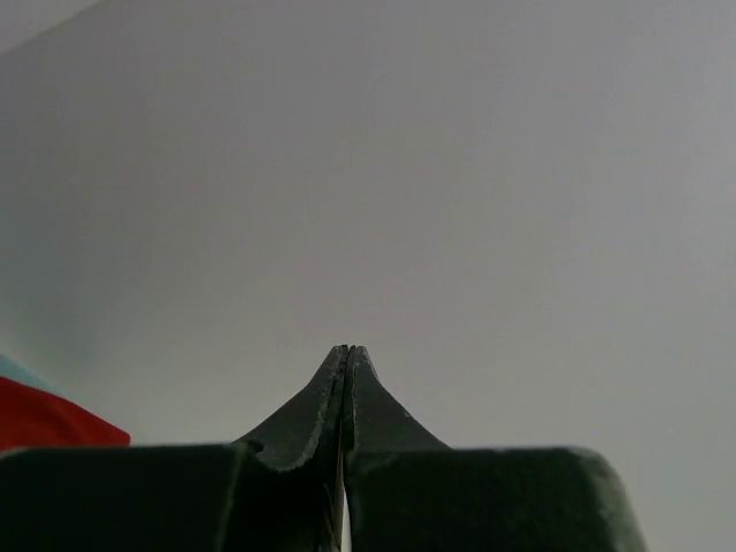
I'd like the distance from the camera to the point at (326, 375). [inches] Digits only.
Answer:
4.6
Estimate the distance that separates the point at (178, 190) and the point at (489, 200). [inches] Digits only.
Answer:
7.8
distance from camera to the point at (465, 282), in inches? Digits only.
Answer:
12.5
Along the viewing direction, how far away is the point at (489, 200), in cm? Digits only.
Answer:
28.7
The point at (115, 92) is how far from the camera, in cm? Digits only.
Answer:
25.3
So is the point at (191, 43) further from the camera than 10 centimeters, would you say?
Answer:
yes
